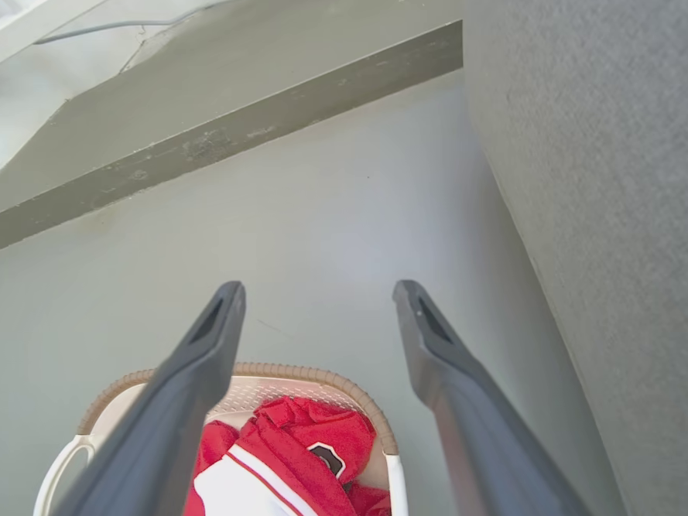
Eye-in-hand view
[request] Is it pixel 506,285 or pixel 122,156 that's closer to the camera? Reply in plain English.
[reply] I'd say pixel 506,285.
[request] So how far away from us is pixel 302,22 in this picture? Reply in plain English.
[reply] 22.7 inches from the camera.
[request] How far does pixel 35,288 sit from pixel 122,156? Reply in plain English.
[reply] Roughly 11.5 inches.
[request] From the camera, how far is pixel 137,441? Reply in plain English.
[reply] It's roughly 2.3 inches from the lens.
